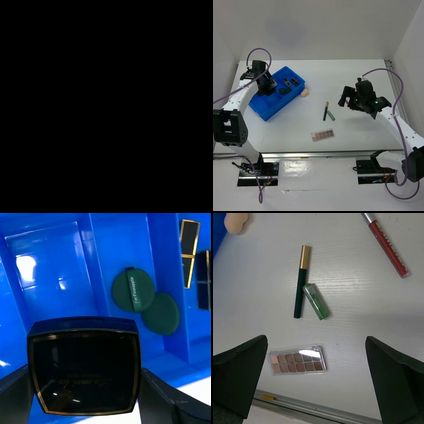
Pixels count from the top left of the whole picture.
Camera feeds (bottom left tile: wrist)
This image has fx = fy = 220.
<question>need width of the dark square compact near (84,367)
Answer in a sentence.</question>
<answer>The estimated width of the dark square compact near (84,367) is 2.6 in.</answer>
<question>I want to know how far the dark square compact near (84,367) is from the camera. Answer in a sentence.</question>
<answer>Looking through the camera, the dark square compact near (84,367) is about 5.1 in away.</answer>
